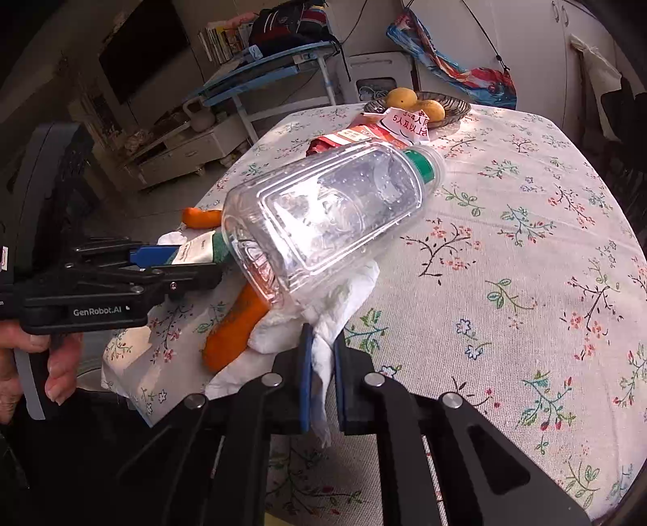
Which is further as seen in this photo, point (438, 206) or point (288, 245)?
point (438, 206)

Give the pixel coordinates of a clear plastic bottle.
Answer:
(324, 227)

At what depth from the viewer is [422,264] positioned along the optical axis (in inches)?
5.65

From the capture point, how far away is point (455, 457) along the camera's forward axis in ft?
0.15

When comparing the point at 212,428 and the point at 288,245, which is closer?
the point at 212,428

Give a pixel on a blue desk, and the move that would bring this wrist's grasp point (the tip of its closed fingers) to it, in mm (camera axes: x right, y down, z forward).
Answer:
(263, 65), offset (-258, -914, 637)

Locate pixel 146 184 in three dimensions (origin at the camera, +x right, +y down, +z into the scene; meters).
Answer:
(-1.711, -0.840, 1.856)

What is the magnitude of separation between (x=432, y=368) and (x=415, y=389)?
0.01 meters

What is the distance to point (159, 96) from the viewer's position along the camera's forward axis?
4.504 feet

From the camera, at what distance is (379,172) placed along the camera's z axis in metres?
0.12

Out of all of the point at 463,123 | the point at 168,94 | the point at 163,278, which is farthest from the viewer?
the point at 168,94

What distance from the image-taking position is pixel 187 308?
171mm

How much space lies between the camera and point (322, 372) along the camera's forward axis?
3.79 inches

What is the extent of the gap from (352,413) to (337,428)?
0.04 m

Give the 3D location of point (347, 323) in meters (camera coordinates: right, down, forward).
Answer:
(0.013, 0.028, 0.133)

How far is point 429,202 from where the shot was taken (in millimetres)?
174

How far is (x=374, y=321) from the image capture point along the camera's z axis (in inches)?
5.11

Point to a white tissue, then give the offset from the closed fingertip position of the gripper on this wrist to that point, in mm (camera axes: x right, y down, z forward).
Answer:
(324, 324), offset (-1, -12, -17)

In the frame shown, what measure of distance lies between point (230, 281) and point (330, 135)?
0.14 m

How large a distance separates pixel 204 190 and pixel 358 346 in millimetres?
1574
